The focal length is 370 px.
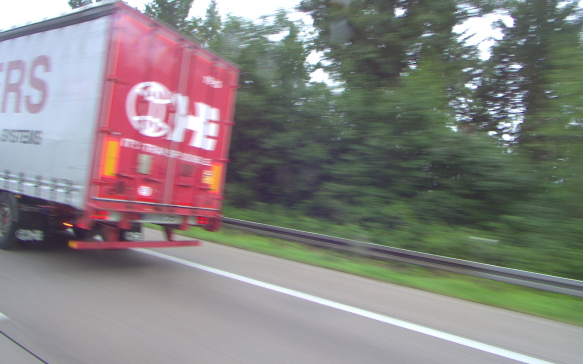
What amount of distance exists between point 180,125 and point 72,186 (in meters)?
1.75

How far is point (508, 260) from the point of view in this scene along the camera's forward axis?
36.3 ft

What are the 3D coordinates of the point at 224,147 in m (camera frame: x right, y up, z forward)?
(-1.16, 0.57, 6.63)

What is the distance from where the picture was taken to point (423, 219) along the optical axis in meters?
13.8

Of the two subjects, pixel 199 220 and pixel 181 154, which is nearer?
pixel 181 154

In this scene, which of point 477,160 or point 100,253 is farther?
point 477,160

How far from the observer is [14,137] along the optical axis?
6796 mm

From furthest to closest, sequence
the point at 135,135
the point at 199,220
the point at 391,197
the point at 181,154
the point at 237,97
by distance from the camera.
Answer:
the point at 391,197 > the point at 237,97 > the point at 199,220 > the point at 181,154 > the point at 135,135

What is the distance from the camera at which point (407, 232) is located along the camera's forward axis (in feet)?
44.0

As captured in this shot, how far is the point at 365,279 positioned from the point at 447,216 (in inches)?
256

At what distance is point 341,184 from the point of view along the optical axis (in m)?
16.3

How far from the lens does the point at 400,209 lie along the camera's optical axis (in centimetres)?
1405

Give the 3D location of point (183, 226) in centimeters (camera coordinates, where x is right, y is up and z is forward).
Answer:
(-173, -70, 610)

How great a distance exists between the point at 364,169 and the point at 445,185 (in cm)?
332

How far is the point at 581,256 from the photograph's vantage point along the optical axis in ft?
32.5

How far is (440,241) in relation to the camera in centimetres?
1187

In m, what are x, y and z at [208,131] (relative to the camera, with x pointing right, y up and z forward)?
(-1.35, 0.80, 6.29)

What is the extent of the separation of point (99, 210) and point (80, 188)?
16.1 inches

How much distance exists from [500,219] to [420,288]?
7.44 metres

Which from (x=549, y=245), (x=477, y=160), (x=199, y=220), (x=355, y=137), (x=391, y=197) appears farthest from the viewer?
(x=355, y=137)

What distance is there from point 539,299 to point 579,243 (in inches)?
132

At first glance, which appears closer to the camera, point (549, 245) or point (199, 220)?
point (199, 220)

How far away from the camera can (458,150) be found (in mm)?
13340
